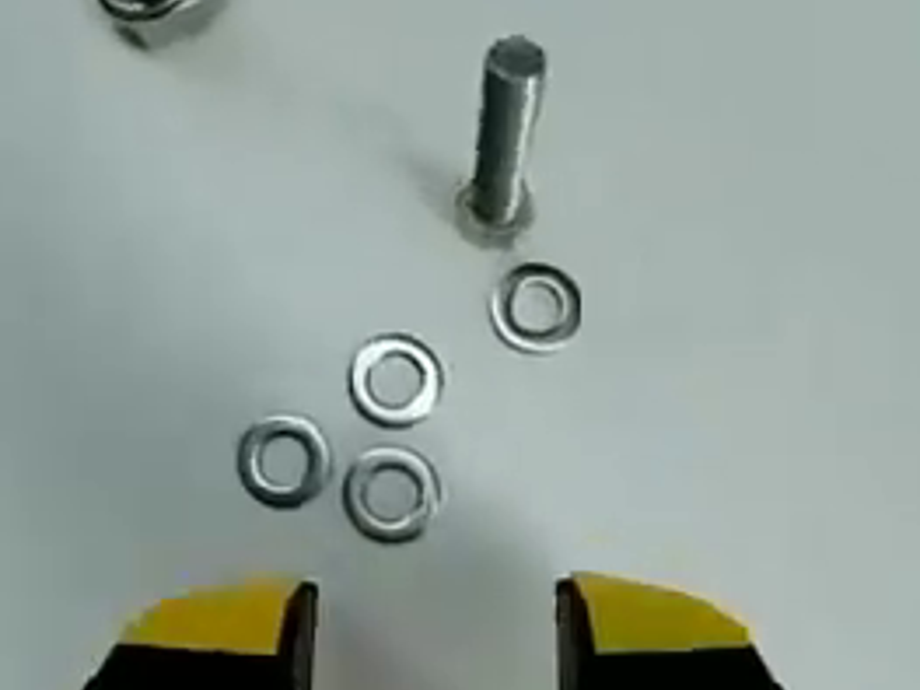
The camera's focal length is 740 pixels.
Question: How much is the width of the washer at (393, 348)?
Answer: 19 mm

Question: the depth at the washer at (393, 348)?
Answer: 153 mm

